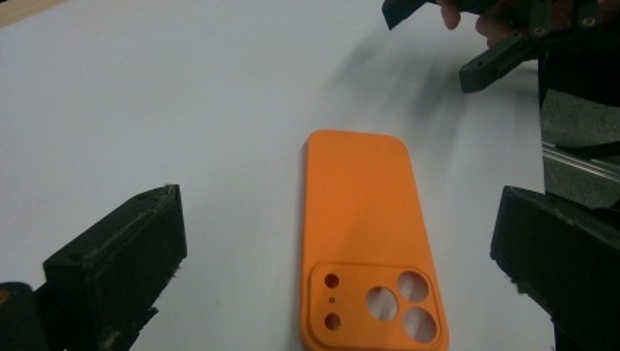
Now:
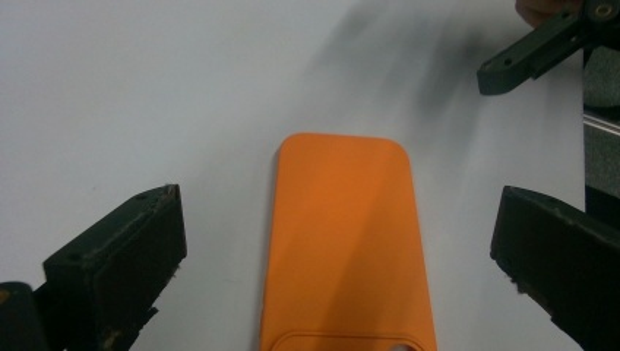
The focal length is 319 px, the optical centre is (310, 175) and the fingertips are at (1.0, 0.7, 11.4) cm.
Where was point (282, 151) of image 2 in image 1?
[310, 143]
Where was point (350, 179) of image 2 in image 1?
[363, 163]
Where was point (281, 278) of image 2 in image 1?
[315, 233]
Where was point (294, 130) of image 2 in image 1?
[318, 127]
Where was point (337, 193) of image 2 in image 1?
[354, 174]
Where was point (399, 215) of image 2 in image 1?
[403, 191]
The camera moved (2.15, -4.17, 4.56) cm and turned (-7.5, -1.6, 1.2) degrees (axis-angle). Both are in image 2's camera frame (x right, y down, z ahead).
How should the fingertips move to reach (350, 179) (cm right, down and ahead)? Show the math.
In image 1: (363, 163)
Lens distortion: small
Without the rotation = (363, 163) rotated by (7.5, 1.6, -1.2) degrees = (372, 119)
Shift in y = 119 - 179 = -60 px
Pixels from centre = 119 - 175 = -56 px
Depth = (focal length · move down - pixels from centre · move ahead) / shift = (319 · (-4.17) - (-56) · 4.56) / (-60) = (-1330.23 - (-255.36)) / (-60) = -1074.87 / (-60) = 17.9 cm
Right of the camera = (x - centre x) · depth / focal length = (350 - 310) · 17.9 / 319 = 2.2 cm
Down from the camera = (y - centre y) · depth / focal length = (179 - 175) · 17.9 / 319 = 0.2 cm
From the fingertips = (right, down, depth) - fingertips = (2.2, 0.2, 17.9) - (1.0, 0.7, 11.4) = (1.2, -0.5, 6.5) cm
Between the fingers? no
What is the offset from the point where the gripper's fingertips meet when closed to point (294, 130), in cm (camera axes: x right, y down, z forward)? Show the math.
In image 1: (318, 127)
Lens distortion: small
Without the rotation = (318, 127) rotated by (7.5, 1.6, -1.2) degrees = (326, 83)
Shift in y = 83 - 130 = -47 px
Pixels from centre = 83 - 175 = -92 px
Depth = (focal length · move down - pixels from centre · move ahead) / shift = (319 · (-4.17) - (-92) · 4.56) / (-47) = (-1330.23 - (-419.52)) / (-47) = -910.71 / (-47) = 19.4 cm
Right of the camera = (x - centre x) · depth / focal length = (294 - 310) · 19.4 / 319 = -1.0 cm
Down from the camera = (y - centre y) · depth / focal length = (130 - 175) · 19.4 / 319 = -2.7 cm
From the fingertips = (right, down, depth) - fingertips = (-1.0, -2.7, 19.4) - (1.0, 0.7, 11.4) = (-2.0, -3.4, 8.0) cm
Between the fingers? no
